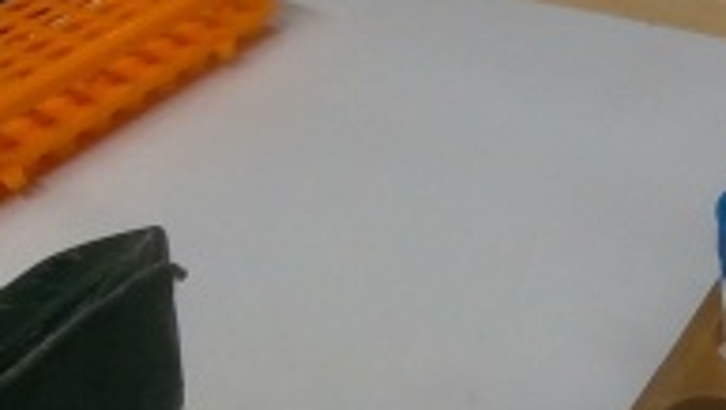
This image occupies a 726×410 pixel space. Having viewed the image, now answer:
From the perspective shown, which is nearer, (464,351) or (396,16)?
(464,351)

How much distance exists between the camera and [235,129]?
1.456ft

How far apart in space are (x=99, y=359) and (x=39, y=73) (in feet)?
1.31

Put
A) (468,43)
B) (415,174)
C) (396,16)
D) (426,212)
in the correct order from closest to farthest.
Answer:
(426,212), (415,174), (468,43), (396,16)

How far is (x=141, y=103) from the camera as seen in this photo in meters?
0.48

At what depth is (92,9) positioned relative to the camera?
19.32 inches

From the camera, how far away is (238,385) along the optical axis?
30.1 cm

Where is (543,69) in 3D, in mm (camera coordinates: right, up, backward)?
(94, 70, -416)

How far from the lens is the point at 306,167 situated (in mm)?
398

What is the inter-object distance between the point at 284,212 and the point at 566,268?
0.14 metres

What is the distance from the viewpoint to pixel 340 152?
0.40m

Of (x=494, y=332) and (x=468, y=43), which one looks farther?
(x=468, y=43)

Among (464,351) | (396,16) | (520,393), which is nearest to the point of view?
(520,393)

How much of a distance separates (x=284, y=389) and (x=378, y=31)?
0.863 feet

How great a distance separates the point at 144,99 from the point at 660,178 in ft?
0.97

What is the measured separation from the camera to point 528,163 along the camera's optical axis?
1.175ft

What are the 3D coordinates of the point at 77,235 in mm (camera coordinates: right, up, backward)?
(-129, -14, -403)

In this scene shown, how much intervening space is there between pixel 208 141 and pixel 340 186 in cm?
9.5

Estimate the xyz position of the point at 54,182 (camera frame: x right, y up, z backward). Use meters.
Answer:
(-0.153, 0.011, -0.444)

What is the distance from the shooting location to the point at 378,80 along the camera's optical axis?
0.45 m

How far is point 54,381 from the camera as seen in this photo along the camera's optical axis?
0.227 feet

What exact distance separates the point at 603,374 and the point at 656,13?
0.941ft

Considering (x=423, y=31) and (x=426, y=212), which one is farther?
(x=423, y=31)
